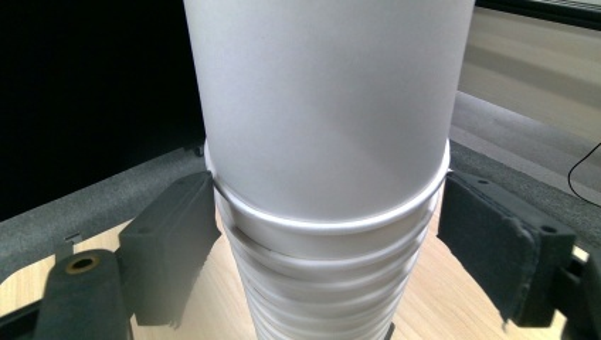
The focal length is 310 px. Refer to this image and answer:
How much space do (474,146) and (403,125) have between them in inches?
64.43

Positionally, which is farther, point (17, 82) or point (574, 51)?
point (574, 51)

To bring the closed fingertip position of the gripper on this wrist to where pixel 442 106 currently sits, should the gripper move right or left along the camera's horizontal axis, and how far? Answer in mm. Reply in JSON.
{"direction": "right", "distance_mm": 23}

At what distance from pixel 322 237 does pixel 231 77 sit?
43 millimetres

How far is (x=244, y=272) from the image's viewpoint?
4.17 inches

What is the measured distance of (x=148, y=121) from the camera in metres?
1.188

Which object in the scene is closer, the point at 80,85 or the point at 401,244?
the point at 401,244

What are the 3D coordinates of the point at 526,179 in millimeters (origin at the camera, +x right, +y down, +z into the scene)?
(963, 42, 1300)

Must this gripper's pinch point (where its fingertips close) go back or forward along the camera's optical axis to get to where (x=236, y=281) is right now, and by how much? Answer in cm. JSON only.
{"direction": "forward", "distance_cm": 24.8}

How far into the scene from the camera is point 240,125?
68mm

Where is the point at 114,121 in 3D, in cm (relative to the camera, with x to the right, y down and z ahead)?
(-67.8, -17.6, 111.7)

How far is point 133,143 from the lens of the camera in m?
1.212

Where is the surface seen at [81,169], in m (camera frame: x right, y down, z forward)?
(-0.822, -0.001, 1.151)

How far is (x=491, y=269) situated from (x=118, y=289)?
84mm

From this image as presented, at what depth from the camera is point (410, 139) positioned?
6.7cm

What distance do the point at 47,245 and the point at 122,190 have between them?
0.317 metres

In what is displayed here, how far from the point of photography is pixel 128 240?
0.064 meters

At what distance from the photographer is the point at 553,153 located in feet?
4.571

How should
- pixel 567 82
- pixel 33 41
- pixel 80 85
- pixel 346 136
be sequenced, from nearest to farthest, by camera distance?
pixel 346 136 < pixel 33 41 < pixel 80 85 < pixel 567 82

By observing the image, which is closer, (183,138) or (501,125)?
(183,138)

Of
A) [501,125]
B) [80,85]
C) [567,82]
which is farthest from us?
[501,125]

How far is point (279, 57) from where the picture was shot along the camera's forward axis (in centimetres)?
5.6

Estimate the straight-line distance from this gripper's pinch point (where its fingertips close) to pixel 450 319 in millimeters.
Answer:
289

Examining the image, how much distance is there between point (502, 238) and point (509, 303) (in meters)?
0.016

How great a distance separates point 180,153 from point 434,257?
4.342ft

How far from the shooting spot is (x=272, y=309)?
0.111m

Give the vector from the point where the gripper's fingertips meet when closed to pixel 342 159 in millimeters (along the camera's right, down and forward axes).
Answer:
(0, -9, -47)
